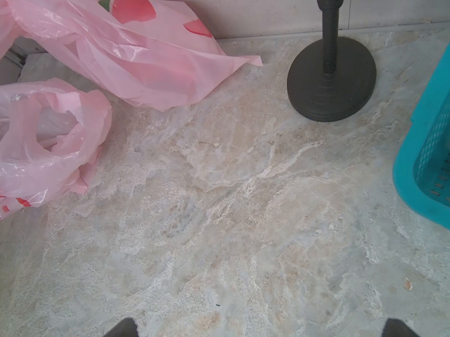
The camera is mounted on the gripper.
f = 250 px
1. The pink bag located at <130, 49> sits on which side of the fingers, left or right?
From what I can see, left.
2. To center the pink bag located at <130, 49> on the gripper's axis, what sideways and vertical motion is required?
The gripper should go 6.2 inches to the left and 3.5 inches up.
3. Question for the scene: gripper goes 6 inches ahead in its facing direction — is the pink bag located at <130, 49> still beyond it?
yes
